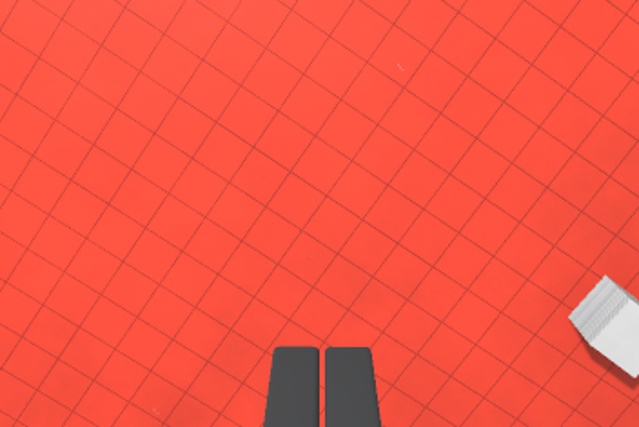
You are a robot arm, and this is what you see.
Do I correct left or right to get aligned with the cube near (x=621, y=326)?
right

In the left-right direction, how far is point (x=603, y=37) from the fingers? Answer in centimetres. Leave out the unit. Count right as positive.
15

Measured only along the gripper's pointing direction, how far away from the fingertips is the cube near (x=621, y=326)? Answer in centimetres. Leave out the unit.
21

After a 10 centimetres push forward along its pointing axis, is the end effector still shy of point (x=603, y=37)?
yes

